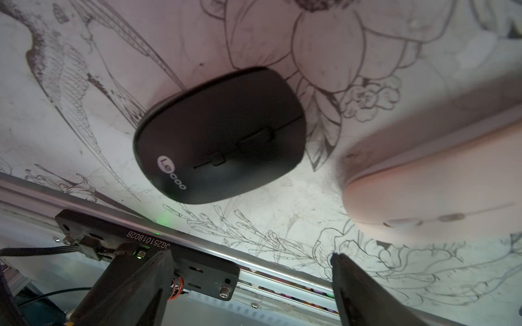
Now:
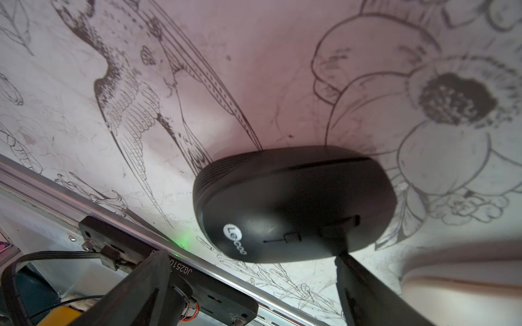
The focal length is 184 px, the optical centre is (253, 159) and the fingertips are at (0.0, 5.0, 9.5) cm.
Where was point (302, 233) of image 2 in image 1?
[224, 150]
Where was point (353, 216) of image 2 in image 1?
[265, 126]
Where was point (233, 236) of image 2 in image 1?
[167, 169]
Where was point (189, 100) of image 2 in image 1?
[107, 50]
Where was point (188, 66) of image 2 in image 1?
[95, 14]
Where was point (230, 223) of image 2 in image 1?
[161, 155]
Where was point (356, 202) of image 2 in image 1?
[264, 112]
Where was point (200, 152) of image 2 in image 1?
[134, 105]
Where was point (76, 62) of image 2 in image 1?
[5, 39]
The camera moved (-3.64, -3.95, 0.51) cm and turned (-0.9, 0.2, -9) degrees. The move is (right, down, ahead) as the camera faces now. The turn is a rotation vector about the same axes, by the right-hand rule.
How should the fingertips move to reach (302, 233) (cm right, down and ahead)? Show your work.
In image 1: (224, 150)
Lens distortion: small
Without the rotation = (224, 150) rotated by (0.9, -0.2, 9) degrees = (225, 143)
Parallax in y = 143 − 233 = -90 px
Pixels from centre = 143 − 159 = -16 px
Depth = (focal length × move down − pixels from centre × move ahead) / parallax = (184 × (-3.95) − (-16) × 0.51) / (-90) = (-726.8 − (-8.16)) / (-90) = -718.64 / (-90) = 8.0 cm
Right of the camera ≈ 2.2 cm
Down from the camera ≈ 3.0 cm
From the fingertips = (right, down, depth) − fingertips = (2.2, 3.0, 8.0) − (0.0, 5.0, 9.5) = (2.2, -2.0, -1.5) cm
Between the fingers? no
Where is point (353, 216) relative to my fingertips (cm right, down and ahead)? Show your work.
In image 1: (265, 126)
Lens distortion: small
Without the rotation = (265, 126) rotated by (0.9, -0.2, 9) degrees = (270, 125)
Parallax in y = 125 − 216 = -91 px
Pixels from centre = 125 − 159 = -34 px
Depth = (focal length × move down − pixels from centre × move ahead) / parallax = (184 × (-3.95) − (-34) × 0.51) / (-91) = (-726.8 − (-17.34)) / (-91) = -709.46 / (-91) = 7.8 cm
Right of the camera ≈ 4.3 cm
Down from the camera ≈ 2.2 cm
From the fingertips = (right, down, depth) − fingertips = (4.3, 2.2, 7.8) − (0.0, 5.0, 9.5) = (4.3, -2.8, -1.7) cm
Between the fingers? no
